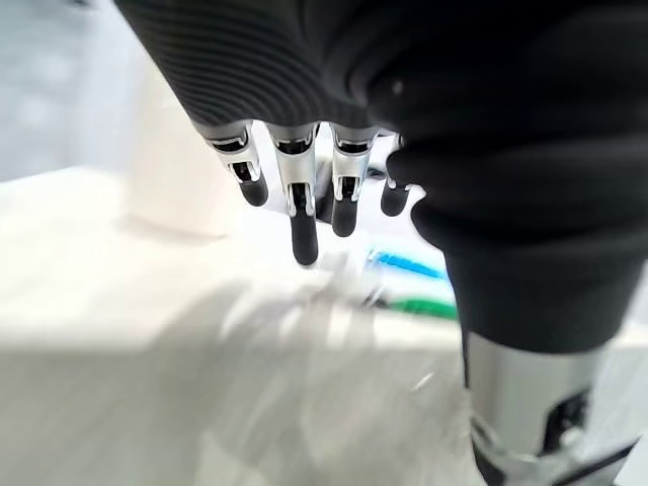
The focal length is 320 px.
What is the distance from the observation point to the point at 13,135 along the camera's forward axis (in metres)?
0.423

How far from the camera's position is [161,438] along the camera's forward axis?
158mm

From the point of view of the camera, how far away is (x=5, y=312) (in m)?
0.137

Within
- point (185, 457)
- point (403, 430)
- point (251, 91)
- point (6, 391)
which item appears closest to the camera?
point (251, 91)

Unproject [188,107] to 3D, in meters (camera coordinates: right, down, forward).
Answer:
(-0.039, -0.042, 0.085)

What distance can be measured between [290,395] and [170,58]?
16.3 cm

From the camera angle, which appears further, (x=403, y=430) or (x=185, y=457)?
(x=403, y=430)

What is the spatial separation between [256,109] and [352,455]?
0.652 ft

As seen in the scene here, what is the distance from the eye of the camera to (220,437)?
0.551 ft

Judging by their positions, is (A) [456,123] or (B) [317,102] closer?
(A) [456,123]

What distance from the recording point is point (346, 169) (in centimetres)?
14.3

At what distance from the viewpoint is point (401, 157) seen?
0.064 meters

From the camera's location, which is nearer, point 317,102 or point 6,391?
point 317,102

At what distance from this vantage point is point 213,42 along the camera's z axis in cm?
6.0

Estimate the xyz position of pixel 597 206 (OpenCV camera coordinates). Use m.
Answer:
(0.039, -0.008, 0.047)

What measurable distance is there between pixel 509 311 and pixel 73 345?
164mm

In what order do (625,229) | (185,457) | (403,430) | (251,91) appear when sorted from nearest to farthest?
(625,229) → (251,91) → (185,457) → (403,430)

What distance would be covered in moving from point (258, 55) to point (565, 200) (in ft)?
0.200

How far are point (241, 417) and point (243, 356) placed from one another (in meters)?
0.033

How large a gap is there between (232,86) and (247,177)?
0.243 feet

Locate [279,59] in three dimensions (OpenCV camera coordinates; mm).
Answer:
(-10, -41, 63)

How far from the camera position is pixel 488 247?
55 millimetres

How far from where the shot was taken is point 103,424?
144 millimetres
